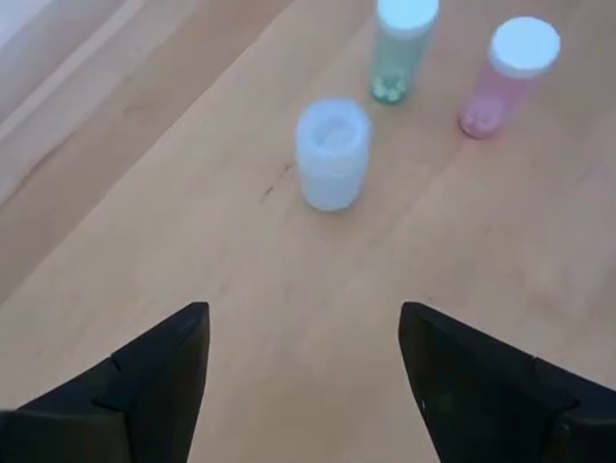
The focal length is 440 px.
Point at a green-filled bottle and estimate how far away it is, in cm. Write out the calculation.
Location: (403, 28)
Edge pixels: (375, 49), (424, 53)
Size in pixels = √((424 − 375)² + (53 − 49)²) = 49 px
Physical size ≈ 2.4 cm
Distance from the camera = focal length × physical size / size in pixels = 440 × 2.4 / 49 = 21.6 cm
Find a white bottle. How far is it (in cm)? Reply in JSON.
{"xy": [333, 132], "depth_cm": 19.0}
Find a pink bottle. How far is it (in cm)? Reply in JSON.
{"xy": [524, 45], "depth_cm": 18.6}
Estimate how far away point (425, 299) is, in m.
0.225
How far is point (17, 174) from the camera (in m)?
0.276
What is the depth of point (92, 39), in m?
0.297
